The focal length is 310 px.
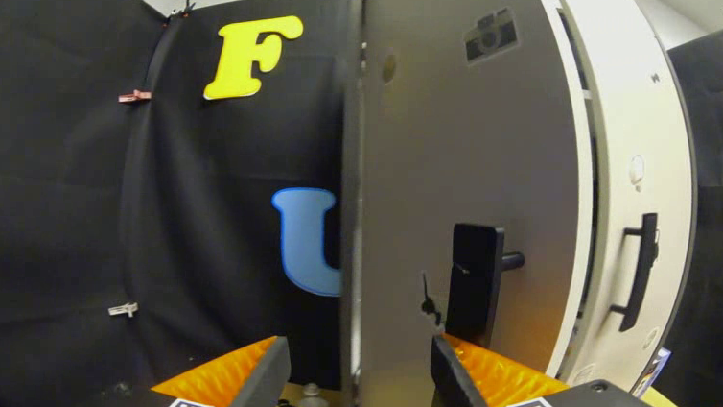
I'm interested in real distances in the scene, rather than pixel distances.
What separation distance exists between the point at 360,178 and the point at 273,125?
1.741 feet

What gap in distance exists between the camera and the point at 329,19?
0.769 meters

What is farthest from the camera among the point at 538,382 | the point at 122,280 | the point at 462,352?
the point at 122,280

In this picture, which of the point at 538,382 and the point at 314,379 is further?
the point at 314,379

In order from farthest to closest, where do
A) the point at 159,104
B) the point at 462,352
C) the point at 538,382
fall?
the point at 159,104, the point at 462,352, the point at 538,382

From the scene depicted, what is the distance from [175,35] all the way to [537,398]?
122.8 cm

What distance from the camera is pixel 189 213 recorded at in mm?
776

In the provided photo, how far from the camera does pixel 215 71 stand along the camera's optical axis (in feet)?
2.540

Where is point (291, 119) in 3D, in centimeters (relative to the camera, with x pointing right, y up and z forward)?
(-18.7, 25.5, 78.1)

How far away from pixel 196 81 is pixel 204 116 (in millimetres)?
146

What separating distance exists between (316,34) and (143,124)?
61.3cm

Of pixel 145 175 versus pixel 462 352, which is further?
pixel 145 175

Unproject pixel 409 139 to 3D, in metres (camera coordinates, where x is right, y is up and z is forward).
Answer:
(0.042, 0.063, 0.260)

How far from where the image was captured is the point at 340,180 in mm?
781

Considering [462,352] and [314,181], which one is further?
[314,181]

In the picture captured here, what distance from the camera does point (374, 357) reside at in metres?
0.325

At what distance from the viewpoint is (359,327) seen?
1.187 ft

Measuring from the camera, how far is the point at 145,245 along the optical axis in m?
0.739

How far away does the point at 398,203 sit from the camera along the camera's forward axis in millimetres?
278

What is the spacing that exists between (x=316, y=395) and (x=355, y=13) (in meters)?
0.762

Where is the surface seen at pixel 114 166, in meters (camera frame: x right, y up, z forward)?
(-0.708, 0.114, 0.664)

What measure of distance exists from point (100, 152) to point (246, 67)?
51.1cm

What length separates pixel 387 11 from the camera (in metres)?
0.293
